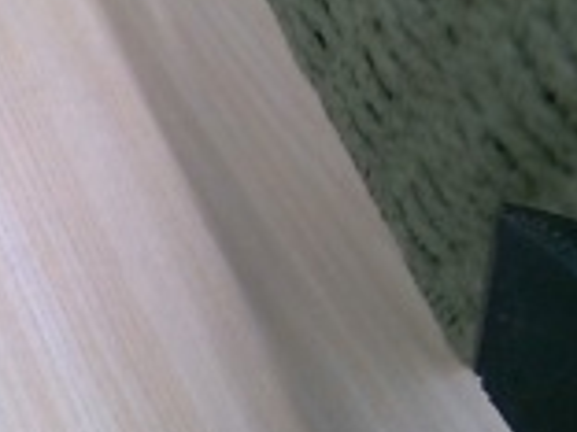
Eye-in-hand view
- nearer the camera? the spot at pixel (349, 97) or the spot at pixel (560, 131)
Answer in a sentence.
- In this photo, of the spot at pixel (349, 97) and the spot at pixel (560, 131), the one closer to the camera is the spot at pixel (560, 131).
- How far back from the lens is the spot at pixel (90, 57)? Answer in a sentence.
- Along the camera's viewing axis, the spot at pixel (90, 57) is 21.8 centimeters out.
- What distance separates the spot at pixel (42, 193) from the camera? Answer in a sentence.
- Relative to the camera, the spot at pixel (42, 193) sits at a depth of 20.7 centimeters.
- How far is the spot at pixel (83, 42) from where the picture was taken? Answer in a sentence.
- The camera is separated from the spot at pixel (83, 42) by 21.9 centimeters.
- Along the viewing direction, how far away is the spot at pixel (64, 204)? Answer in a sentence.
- The spot at pixel (64, 204) is at a depth of 20.7 centimeters.
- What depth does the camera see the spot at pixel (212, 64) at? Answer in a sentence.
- The depth at the spot at pixel (212, 64) is 22.1 centimeters.
